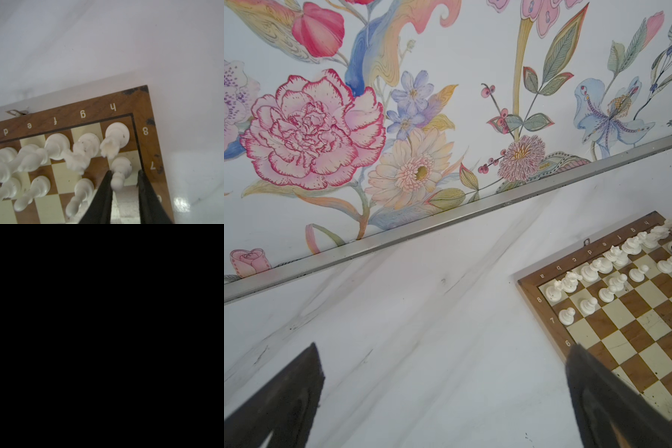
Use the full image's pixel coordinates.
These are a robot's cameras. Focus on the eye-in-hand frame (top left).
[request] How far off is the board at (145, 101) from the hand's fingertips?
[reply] About 5.6cm.
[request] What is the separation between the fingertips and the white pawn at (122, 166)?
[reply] About 1.0cm.
